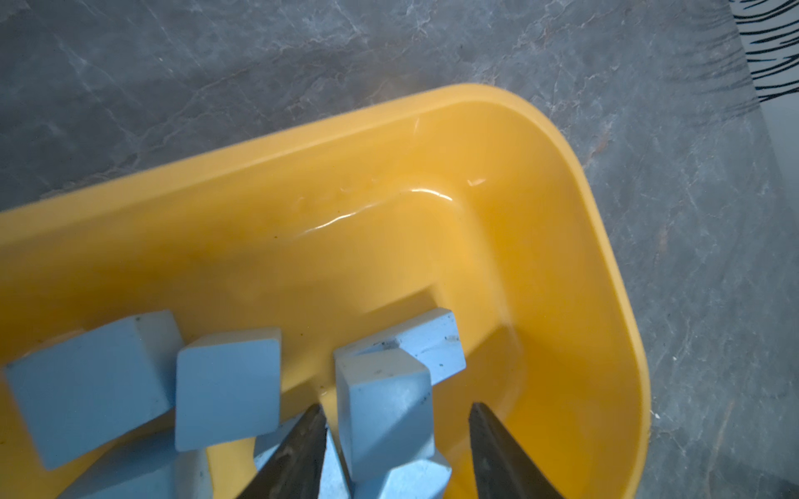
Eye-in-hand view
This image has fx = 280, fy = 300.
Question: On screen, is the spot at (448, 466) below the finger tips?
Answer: Yes.

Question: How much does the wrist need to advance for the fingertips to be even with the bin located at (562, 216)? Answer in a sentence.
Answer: For the fingertips to be even with the bin located at (562, 216), the arm must advance 2.0 in.

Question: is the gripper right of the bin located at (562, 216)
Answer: no

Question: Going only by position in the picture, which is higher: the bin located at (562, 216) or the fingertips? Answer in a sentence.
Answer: The bin located at (562, 216) is higher in the picture.

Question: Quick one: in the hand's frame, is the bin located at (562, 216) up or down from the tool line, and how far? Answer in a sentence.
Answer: The gripper's vertical error to the bin located at (562, 216), expressed in its own frame, is 1.8 in up.

